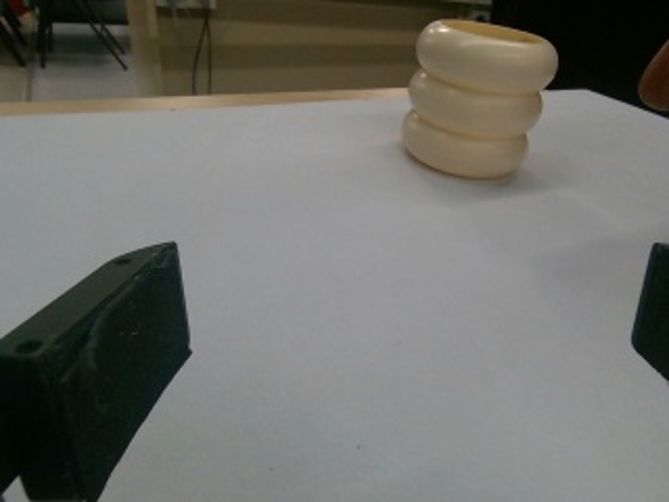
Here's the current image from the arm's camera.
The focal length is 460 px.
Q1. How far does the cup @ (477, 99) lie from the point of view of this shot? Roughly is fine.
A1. 31 centimetres.

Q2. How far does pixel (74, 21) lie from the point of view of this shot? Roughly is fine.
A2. 308 centimetres.

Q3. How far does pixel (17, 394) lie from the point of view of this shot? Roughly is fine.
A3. 6 centimetres.

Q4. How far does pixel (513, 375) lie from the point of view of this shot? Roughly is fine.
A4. 19 centimetres.

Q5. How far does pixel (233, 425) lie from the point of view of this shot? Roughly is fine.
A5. 16 centimetres.

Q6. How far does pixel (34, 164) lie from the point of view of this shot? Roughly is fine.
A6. 30 centimetres.

